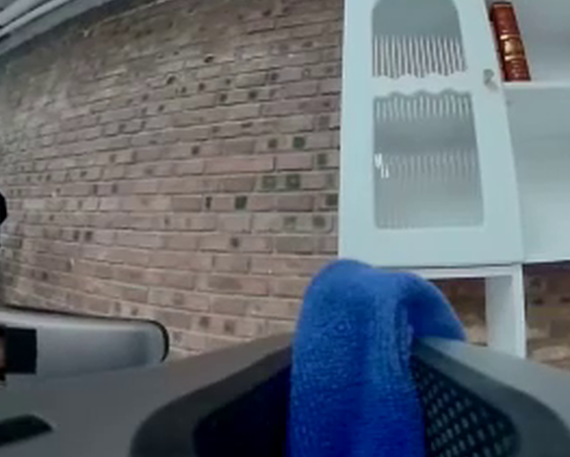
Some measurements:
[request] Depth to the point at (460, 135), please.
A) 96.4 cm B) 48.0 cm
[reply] B
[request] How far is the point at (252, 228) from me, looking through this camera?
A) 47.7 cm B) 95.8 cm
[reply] B
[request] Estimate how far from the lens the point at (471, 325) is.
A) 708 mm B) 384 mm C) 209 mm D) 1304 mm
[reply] A
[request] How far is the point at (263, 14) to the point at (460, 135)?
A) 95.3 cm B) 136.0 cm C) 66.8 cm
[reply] A
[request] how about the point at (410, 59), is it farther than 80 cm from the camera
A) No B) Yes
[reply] A
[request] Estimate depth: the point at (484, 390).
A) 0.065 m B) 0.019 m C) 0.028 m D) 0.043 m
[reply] A
